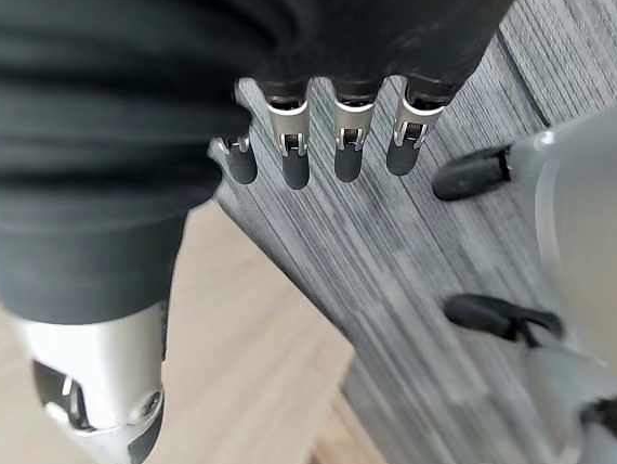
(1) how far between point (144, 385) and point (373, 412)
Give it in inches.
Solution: 30.5
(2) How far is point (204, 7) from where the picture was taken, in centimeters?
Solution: 4.6
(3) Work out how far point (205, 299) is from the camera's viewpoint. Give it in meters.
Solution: 0.508
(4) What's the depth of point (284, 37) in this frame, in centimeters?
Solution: 6.3
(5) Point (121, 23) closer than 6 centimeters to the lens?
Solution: yes
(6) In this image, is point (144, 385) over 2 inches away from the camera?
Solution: yes
